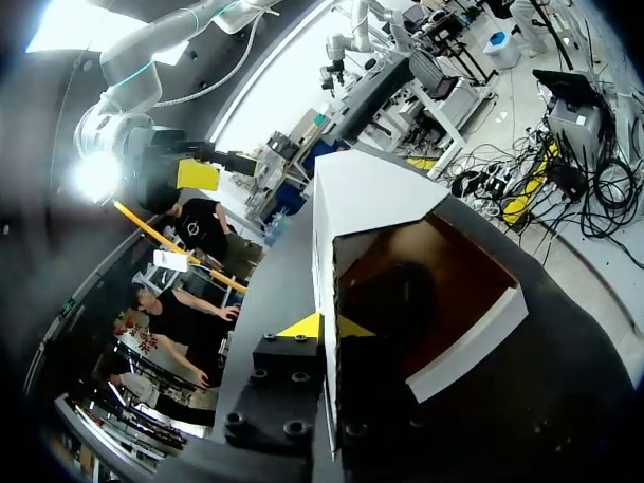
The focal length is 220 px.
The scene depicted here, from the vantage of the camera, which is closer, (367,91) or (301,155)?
(367,91)

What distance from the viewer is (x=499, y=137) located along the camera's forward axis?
0.987 meters

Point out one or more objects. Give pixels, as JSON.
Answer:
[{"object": "lid", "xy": [357, 197]}]

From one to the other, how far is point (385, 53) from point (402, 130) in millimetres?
867

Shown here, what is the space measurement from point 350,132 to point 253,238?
12.557 ft

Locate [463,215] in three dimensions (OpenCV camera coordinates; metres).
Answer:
(0.124, -0.022, 0.166)

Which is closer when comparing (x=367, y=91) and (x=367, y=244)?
(x=367, y=244)

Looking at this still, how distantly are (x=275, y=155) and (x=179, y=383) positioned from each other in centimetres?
497.4

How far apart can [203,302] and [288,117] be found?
4.086m

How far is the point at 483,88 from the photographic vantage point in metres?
1.140

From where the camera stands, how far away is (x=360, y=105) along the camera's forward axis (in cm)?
111.2

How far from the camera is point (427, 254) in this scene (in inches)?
7.21

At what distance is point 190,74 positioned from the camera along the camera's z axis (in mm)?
2578

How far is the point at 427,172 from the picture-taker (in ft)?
4.990

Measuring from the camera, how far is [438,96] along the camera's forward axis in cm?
125.3

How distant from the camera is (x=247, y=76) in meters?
3.435

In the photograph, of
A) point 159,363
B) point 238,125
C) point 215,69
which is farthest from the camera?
point 238,125

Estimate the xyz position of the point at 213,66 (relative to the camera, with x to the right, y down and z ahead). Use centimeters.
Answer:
(-213.5, -334.2, 291.1)
